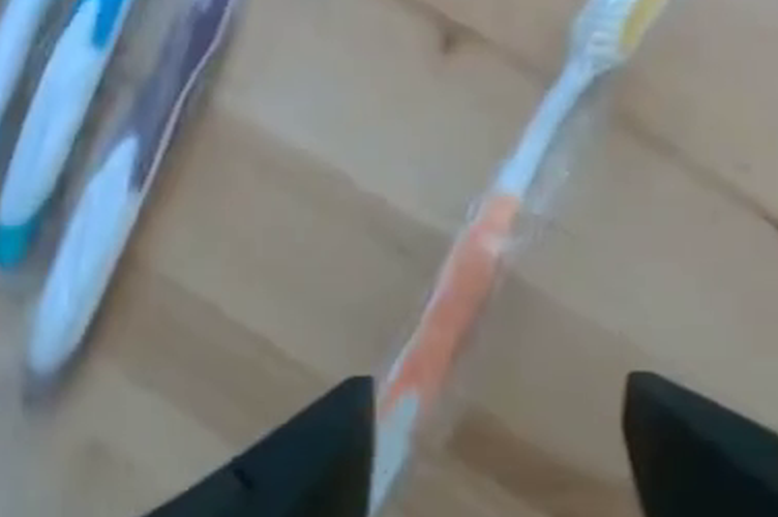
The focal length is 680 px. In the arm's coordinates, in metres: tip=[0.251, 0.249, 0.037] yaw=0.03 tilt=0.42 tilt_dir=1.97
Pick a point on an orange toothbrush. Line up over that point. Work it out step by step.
Orange toothbrush: pixel (503, 238)
Where the gripper would land: (528, 381)
Error right in the picture: about -0.006 m
Error up in the picture: about 0.033 m
Picture right, in the arm's axes = (cos(yaw), sin(yaw)) = (cos(0.03), sin(0.03)) = (1.000, 0.030)
Picture up, in the arm's axes = (-sin(yaw), cos(yaw)) = (-0.030, 1.000)
Move = error right * picture right + error up * picture up = -0.006 * (1.000, 0.030) + 0.033 * (-0.030, 1.000) = (-0.007, 0.033) m
Target = tip + move = (0.251, 0.249) + (-0.007, 0.033) = (0.244, 0.282) m
Distance to move = sqrt((-0.007)^2 + 0.033^2) = 0.034 m
Already lined up (within 0.02 m)? 0.034 >= 0.02, so no
